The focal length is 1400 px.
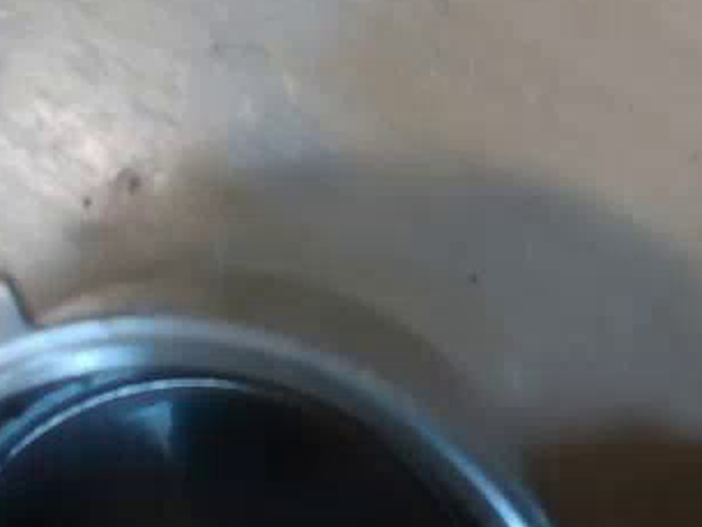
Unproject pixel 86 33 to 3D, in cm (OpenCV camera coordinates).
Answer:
(-2.3, -2.0, 12.3)

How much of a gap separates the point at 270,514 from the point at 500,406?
0.075 feet

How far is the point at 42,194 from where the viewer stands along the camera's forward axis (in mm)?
126

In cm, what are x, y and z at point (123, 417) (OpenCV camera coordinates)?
(-1.9, 1.3, 11.4)

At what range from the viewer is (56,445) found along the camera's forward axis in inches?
4.44

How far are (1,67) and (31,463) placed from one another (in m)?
0.036

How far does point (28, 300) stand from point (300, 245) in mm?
26

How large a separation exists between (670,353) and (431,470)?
0.040 metres

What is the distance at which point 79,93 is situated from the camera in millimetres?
124

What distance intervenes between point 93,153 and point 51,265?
1.1 cm

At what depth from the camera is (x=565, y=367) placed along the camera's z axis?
4.90 inches

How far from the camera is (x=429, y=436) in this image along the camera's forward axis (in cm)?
9.0

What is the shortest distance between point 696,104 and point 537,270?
0.062 ft

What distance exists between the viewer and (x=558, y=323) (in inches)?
4.87

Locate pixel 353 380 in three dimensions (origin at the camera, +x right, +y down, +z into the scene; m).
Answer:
(0.000, 0.008, 0.091)

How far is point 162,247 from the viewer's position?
126 mm

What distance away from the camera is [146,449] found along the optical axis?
117 millimetres

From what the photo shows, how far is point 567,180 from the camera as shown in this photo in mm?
121
